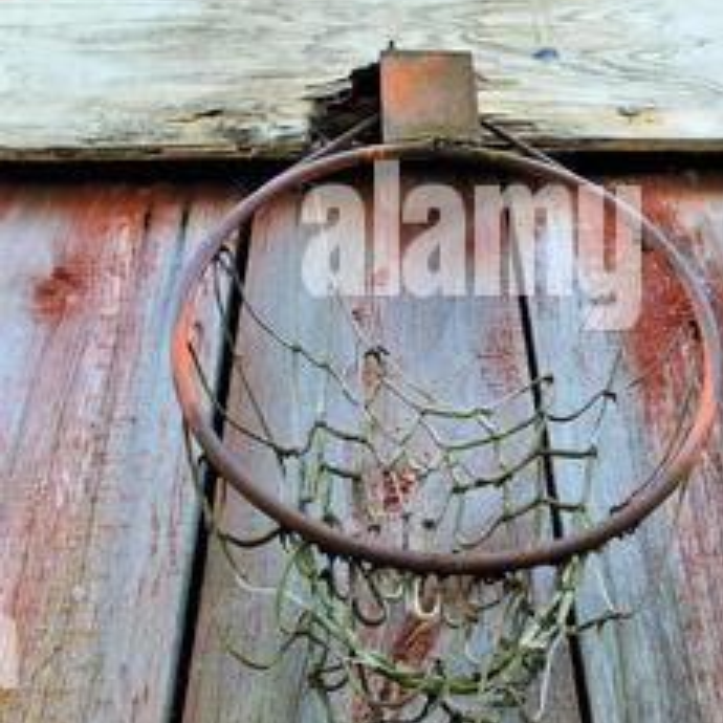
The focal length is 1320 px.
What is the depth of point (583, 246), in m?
1.516
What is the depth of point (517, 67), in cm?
165.6
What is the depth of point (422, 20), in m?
1.748
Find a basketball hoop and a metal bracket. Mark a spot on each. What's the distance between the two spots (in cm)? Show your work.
Basketball hoop: at (419, 485), depth ≈ 125.0 cm
Metal bracket: at (429, 95), depth ≈ 150.0 cm
Offset across the image ≈ 40.3 cm
Depth offset = 150.0 - 125.0 = 25.0 cm
Total distance = √(offset across the image² + depth offset²) = √(40.3² + 25.0²) = 47.4 cm
